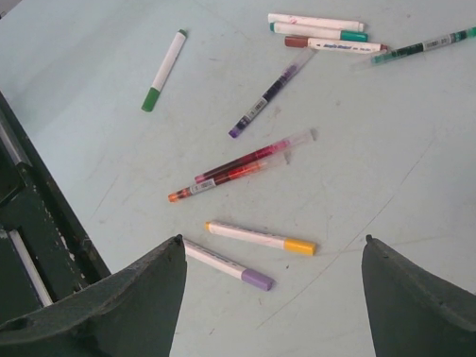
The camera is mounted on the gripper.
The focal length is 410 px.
jaw tip to the purple-capped marker at pixel (199, 253) distance (millimeters): 298
